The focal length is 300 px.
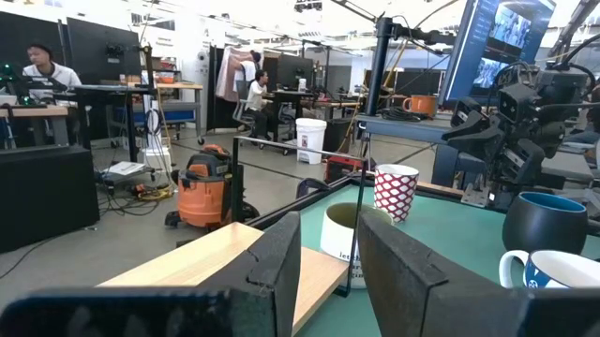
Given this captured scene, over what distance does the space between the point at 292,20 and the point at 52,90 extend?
3.53 meters

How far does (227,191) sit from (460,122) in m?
1.71

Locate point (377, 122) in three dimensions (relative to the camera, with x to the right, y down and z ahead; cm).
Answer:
(25.4, -16.8, 103.3)

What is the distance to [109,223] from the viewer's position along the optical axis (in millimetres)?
2213

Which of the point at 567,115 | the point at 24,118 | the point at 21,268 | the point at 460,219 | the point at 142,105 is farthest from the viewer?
the point at 142,105

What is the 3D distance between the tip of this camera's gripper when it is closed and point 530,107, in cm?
49.0

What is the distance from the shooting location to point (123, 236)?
203.4 centimetres

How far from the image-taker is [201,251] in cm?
38.3

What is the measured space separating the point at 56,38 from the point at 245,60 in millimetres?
2343

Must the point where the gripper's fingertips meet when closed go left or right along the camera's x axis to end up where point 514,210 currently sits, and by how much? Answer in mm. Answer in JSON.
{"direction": "right", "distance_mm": 329}

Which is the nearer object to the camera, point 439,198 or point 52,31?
point 439,198

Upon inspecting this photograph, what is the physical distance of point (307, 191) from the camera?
29.61 inches

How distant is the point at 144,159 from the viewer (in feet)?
9.34

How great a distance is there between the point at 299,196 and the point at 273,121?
12.112 feet

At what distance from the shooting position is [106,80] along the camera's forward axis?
2.38 meters

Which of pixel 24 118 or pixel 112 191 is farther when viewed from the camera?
pixel 112 191

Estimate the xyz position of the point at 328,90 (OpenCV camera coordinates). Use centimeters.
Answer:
(42.1, -132.1, 493.1)

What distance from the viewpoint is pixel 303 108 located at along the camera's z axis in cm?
469.7

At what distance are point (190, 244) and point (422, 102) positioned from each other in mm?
1092

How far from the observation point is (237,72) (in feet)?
14.21

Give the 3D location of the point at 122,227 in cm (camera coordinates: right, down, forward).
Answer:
(-128.4, 40.2, 214.6)

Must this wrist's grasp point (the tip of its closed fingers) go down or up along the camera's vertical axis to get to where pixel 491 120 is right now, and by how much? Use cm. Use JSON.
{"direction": "up", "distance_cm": 10.6}

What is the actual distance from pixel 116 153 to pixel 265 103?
1996mm

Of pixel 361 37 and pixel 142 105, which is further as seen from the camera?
pixel 361 37

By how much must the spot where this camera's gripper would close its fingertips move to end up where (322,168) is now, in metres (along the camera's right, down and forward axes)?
(0.229, -0.051, 3.638)

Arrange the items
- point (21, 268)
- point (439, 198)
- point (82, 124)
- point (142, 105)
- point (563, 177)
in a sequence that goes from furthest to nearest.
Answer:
1. point (142, 105)
2. point (82, 124)
3. point (21, 268)
4. point (563, 177)
5. point (439, 198)

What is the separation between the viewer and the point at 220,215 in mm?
2069
